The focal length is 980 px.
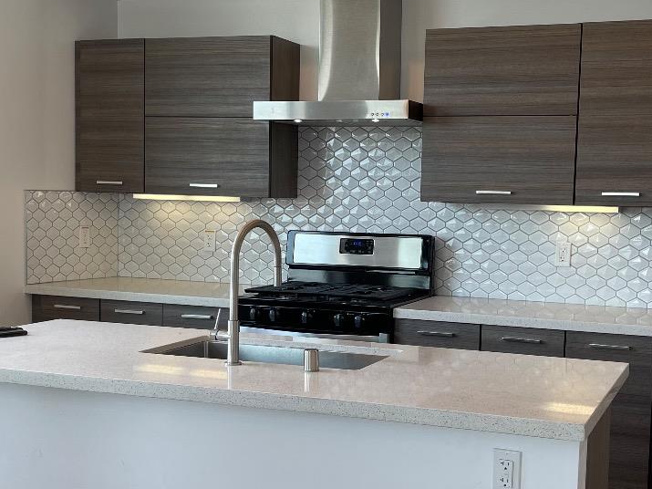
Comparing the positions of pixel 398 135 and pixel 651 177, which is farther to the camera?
pixel 398 135

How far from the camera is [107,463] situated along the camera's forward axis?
9.39 ft

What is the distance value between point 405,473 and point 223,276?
2976 mm

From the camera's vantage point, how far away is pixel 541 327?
13.4 feet

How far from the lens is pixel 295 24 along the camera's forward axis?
17.0ft

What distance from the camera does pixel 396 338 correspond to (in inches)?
171

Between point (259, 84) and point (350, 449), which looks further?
point (259, 84)

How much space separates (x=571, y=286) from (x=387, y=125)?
1.22 metres

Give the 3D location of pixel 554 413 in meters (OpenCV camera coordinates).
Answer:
(0.54, 0.40, 2.28)

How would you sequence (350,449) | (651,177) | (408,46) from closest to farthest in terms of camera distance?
(350,449) < (651,177) < (408,46)

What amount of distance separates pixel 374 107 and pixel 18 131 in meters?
1.83

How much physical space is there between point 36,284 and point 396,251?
1863mm

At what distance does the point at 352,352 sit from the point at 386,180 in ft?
6.52

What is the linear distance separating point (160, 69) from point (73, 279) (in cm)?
124

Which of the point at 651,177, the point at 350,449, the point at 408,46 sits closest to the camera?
the point at 350,449

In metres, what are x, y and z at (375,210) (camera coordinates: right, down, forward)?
(0.26, -0.18, 5.04)

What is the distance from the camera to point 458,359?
9.86 ft

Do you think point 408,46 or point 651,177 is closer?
point 651,177

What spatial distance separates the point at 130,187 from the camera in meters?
5.20

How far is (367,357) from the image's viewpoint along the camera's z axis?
10.3ft

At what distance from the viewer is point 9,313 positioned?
16.4 ft

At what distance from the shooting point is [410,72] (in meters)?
4.92

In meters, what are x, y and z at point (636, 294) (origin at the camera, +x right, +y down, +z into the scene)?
(1.45, 0.23, 4.50)
